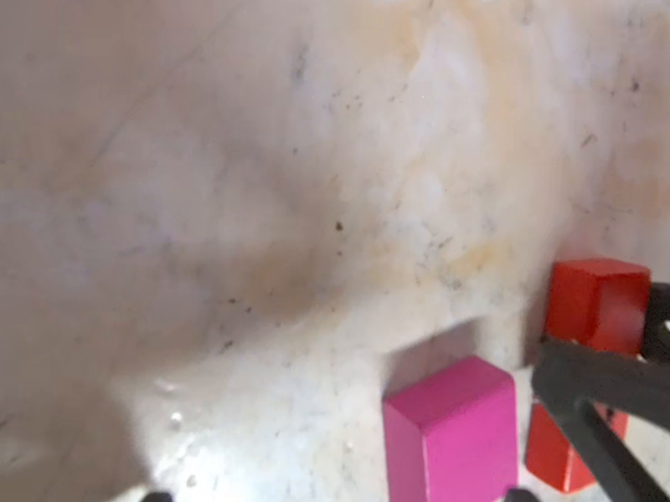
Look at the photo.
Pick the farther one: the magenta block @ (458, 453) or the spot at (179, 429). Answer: The magenta block @ (458, 453).
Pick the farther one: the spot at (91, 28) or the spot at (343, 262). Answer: The spot at (343, 262).
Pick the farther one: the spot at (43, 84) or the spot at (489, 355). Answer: The spot at (489, 355).
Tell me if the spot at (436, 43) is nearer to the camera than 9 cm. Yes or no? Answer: No.
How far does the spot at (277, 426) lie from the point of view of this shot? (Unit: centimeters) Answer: 12.2 cm.
